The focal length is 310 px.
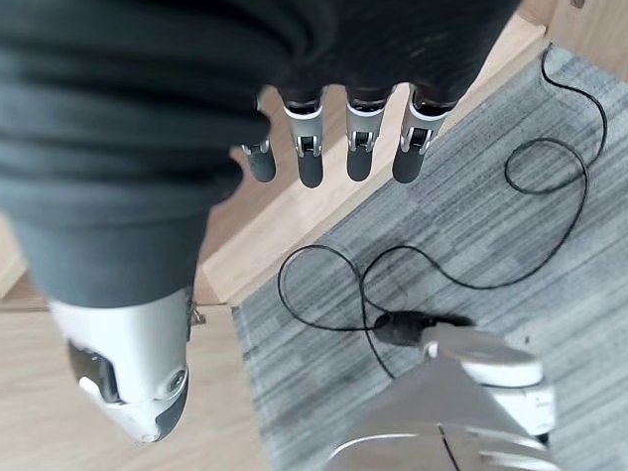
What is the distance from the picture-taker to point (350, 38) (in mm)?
65

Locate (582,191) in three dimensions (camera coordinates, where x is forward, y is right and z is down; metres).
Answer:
(0.553, 0.453, -0.073)

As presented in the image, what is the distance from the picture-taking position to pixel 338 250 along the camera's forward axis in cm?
69.7

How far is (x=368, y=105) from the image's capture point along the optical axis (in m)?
0.138

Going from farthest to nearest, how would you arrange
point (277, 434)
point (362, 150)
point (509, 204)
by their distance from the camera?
point (277, 434)
point (509, 204)
point (362, 150)

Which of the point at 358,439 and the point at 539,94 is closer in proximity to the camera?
the point at 358,439

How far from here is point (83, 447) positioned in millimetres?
349

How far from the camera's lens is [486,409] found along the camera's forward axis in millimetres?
231

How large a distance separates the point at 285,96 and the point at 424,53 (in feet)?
0.202

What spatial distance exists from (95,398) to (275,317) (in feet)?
2.268

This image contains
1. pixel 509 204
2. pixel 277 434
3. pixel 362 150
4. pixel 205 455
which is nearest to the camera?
pixel 362 150

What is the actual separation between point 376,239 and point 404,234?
2.22 inches

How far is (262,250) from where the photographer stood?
2.274ft

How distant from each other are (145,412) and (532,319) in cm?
64.2

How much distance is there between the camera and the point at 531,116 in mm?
601

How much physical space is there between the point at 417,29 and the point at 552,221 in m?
0.632

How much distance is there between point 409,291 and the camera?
0.629 metres

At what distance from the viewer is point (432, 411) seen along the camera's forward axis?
9.04 inches

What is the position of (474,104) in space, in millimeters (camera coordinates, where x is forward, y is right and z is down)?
(618, 301, -245)

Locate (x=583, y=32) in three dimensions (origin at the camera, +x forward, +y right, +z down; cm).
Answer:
(51.3, 42.0, -31.7)

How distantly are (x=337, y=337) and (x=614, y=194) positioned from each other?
0.542 m

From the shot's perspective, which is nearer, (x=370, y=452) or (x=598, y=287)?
(x=370, y=452)

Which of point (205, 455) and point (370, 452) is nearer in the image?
point (370, 452)
